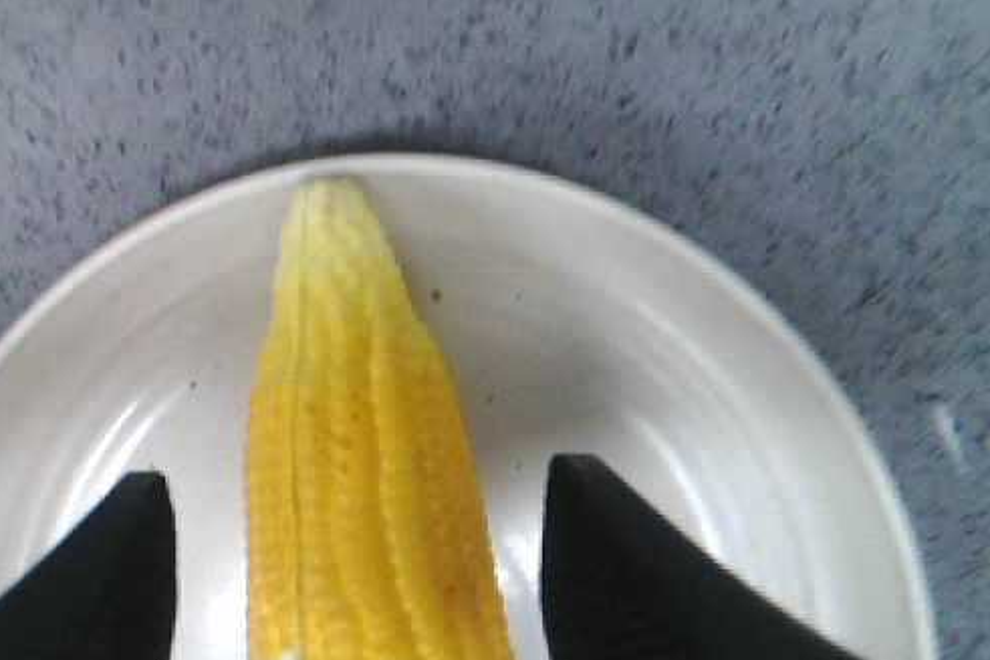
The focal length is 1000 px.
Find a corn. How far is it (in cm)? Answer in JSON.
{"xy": [382, 658], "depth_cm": 15.3}
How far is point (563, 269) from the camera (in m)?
0.203
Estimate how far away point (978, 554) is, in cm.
21.9
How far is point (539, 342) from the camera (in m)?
0.212
